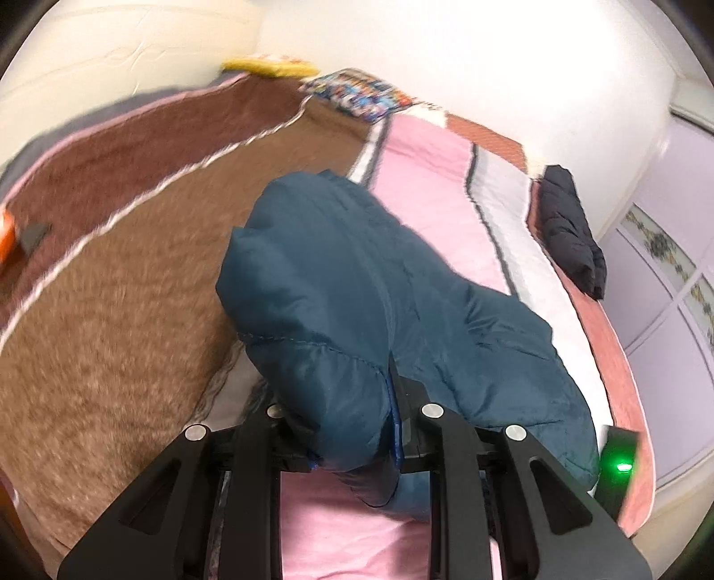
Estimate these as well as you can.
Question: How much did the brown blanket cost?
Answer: The photo can't show what the brown blanket cost.

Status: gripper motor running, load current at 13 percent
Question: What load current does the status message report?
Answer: The status message reports a load current of 13 percent.

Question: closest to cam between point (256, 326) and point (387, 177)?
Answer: Point (256, 326)

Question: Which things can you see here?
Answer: There is a black gripper, a blue-grey garment, a striped bed cover, a brown blanket, a dark fabric bundle, a colourful patterned item, a yellow item and a green light.

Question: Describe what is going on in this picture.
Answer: A black gripper is holding up a bunched dark blue-grey garment above a bed. The bed has a cover with pink, white and reddish stripes, and a brown fuzzy blanket lies on the left. A dark bundle of fabric and a patterned, colourful item rest farther back, near a pale wall.

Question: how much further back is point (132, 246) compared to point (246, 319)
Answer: 18.0cm

